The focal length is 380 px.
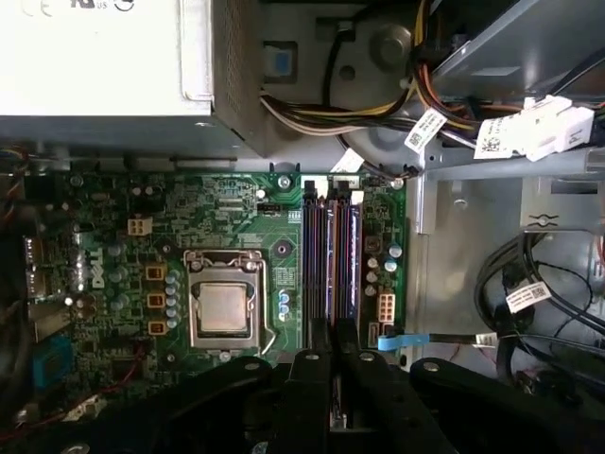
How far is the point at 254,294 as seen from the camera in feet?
0.801

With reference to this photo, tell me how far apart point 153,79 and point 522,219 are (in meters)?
0.193

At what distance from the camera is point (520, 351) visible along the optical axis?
10.00 inches

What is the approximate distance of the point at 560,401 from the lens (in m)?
0.241

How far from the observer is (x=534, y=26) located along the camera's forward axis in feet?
0.419

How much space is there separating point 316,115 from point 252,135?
0.066m

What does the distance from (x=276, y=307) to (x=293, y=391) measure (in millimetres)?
156

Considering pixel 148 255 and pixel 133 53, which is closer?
pixel 133 53

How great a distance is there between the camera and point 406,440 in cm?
7.3

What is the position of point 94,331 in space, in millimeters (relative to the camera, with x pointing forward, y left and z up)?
(249, 141, -68)

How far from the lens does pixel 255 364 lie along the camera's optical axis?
4.39 inches

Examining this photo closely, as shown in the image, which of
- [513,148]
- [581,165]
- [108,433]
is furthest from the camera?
[513,148]

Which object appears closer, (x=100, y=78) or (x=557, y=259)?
(x=100, y=78)

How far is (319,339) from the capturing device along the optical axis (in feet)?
0.463

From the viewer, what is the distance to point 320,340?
0.140 metres

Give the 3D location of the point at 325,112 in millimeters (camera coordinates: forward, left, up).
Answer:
(233, -14, 74)

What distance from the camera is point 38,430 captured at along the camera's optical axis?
0.232 meters

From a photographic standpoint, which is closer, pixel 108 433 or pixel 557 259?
pixel 108 433

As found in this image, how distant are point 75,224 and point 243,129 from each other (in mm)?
156

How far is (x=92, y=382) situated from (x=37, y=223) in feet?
0.375

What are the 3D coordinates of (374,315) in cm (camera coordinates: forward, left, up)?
(24.3, -4.7, -5.5)

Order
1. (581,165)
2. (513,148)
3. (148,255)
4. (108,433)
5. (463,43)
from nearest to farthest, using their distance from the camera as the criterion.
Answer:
(108,433) → (581,165) → (513,148) → (463,43) → (148,255)

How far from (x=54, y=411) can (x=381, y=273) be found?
0.237m
